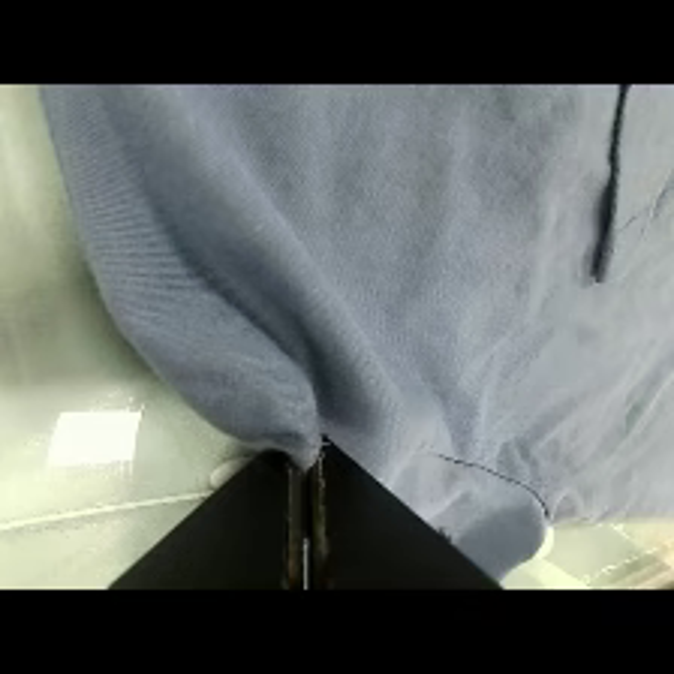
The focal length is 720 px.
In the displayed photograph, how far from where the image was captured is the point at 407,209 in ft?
0.626

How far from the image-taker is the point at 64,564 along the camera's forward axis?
17.1 cm

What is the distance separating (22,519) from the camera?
158 millimetres

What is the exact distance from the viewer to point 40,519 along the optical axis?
16.1 centimetres

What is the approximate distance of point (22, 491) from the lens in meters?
0.155

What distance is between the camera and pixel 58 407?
15.0cm

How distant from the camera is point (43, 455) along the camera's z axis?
0.504 feet

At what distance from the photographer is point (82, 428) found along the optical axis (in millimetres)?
156
